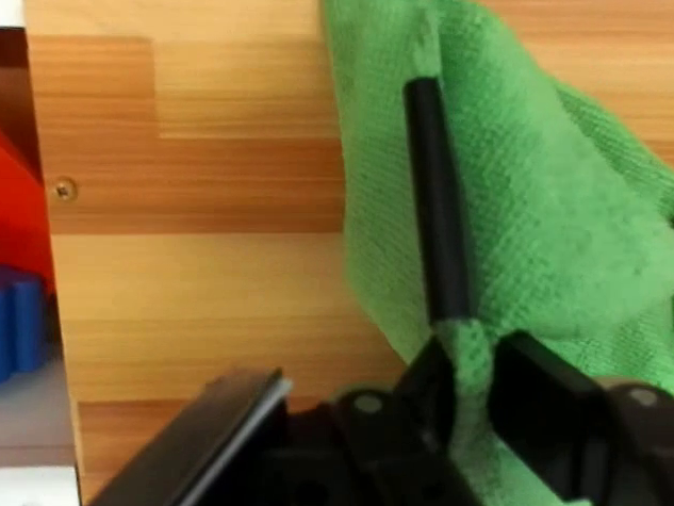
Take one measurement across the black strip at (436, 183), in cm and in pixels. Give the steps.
Real size ≈ 5.2 cm
Endpoints: (425, 78), (451, 317)
Size in the image = sqrt((451 - 425)^2 + (317 - 78)^2) = 240 px
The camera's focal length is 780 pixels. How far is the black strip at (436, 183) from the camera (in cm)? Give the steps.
Depth = focal length * real size / size in the image = 780 * 5.2 / 240 = 16.9 cm
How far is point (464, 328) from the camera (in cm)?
15.4
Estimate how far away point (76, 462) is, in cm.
28.3
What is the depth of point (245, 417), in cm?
11.3
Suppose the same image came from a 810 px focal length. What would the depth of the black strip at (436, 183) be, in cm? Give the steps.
Depth = focal length * real size / size in the image = 810 * 5.2 / 240 = 17.6 cm
